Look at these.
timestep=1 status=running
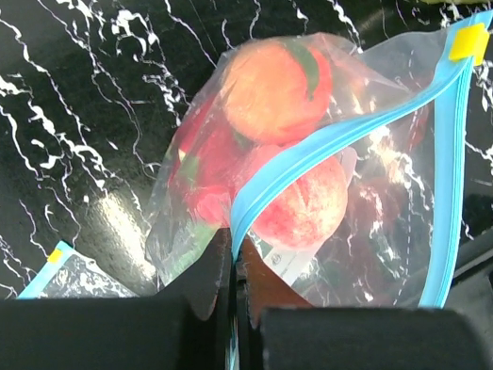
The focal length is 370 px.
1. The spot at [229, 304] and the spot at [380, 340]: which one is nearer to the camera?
The spot at [380, 340]
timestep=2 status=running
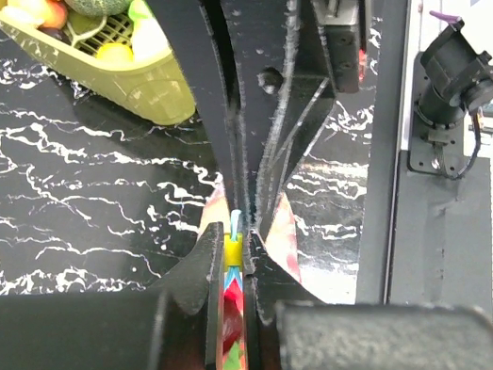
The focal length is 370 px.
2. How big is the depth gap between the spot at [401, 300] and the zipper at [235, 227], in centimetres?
30.4 centimeters
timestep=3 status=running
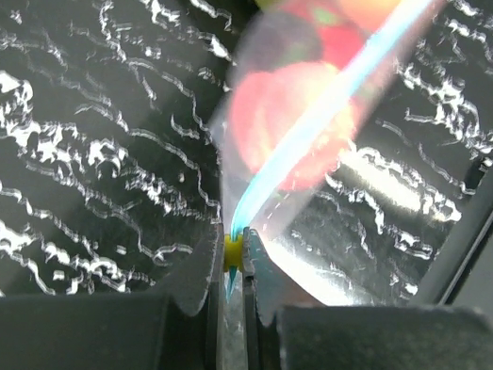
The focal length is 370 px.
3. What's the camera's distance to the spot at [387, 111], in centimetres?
46.0 centimeters
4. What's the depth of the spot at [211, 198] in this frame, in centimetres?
41.4 centimeters
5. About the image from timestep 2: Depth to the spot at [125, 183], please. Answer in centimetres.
53.6 centimeters
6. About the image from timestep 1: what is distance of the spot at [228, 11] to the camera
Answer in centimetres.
35.4 centimeters
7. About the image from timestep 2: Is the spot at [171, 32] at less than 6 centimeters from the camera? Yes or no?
No
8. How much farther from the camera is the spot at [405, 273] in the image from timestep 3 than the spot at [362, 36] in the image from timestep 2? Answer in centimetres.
27.3 centimeters
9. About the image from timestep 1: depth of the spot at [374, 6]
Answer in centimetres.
37.7 centimeters
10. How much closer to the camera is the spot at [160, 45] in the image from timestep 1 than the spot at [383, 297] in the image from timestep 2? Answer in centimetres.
11.2 centimeters
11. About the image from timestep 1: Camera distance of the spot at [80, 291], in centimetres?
36.7 centimeters
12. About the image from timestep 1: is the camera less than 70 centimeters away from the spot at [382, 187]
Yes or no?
Yes
